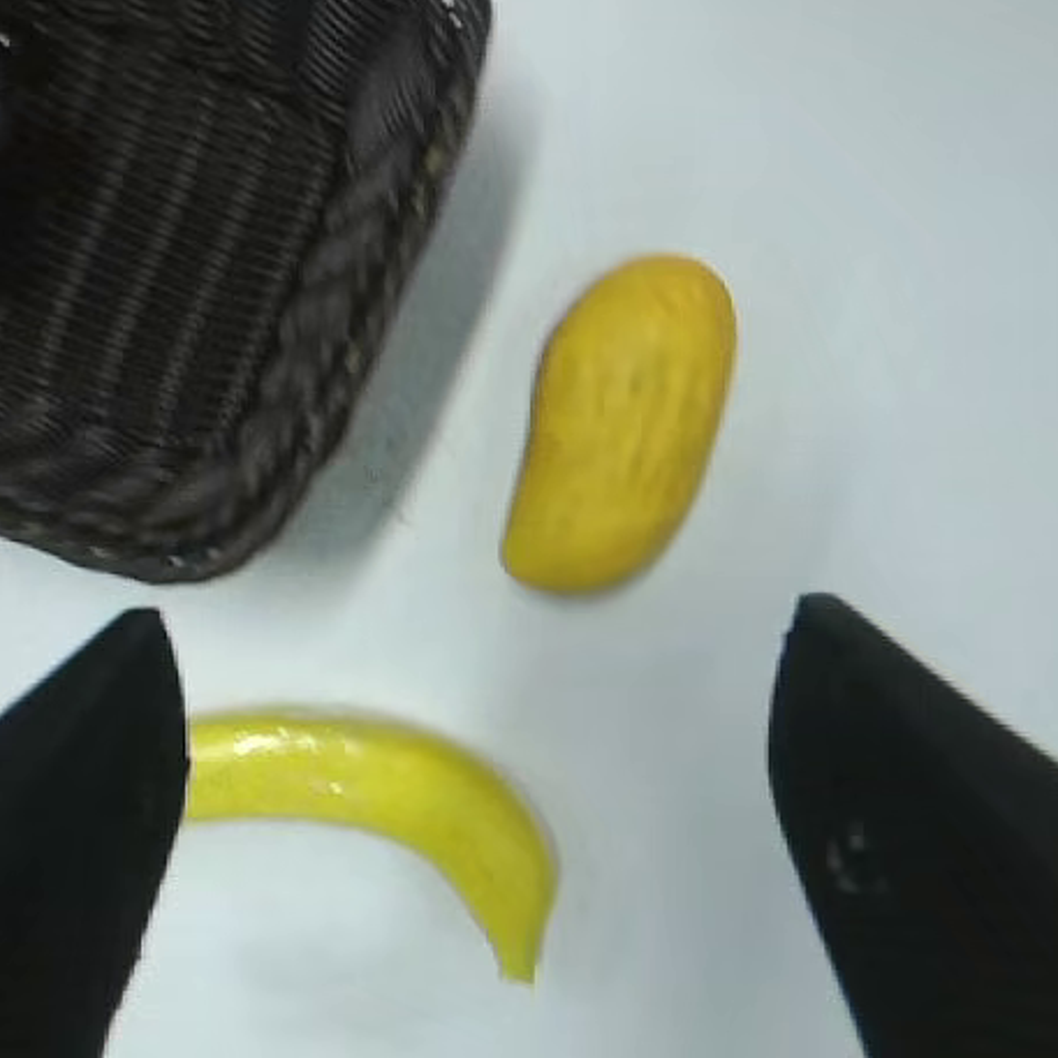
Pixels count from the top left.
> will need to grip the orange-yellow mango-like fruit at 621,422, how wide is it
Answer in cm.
5.7 cm
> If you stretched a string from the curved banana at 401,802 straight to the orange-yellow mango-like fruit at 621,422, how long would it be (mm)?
131 mm
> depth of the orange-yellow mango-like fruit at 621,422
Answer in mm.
328 mm
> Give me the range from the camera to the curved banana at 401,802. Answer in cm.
34.0 cm
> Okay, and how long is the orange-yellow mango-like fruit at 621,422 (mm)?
106 mm
